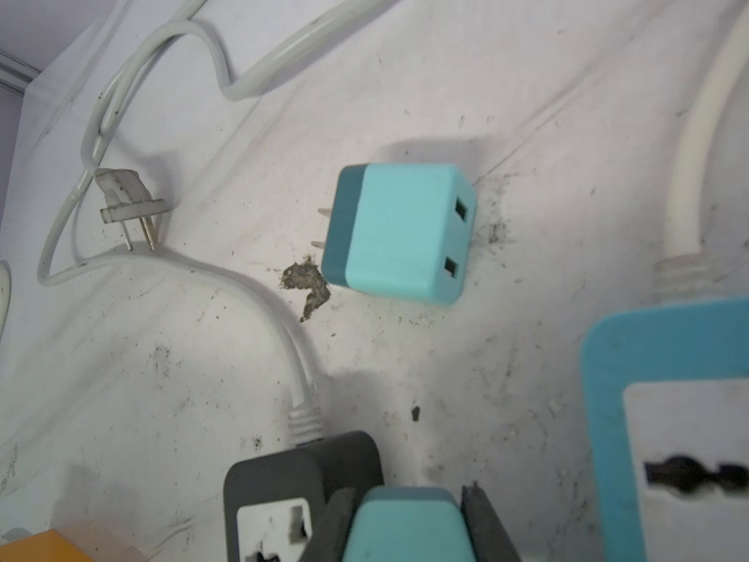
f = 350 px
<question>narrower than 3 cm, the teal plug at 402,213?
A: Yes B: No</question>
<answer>B: No</answer>
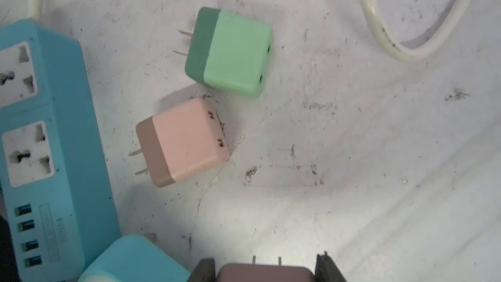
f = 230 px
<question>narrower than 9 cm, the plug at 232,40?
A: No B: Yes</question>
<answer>B: Yes</answer>
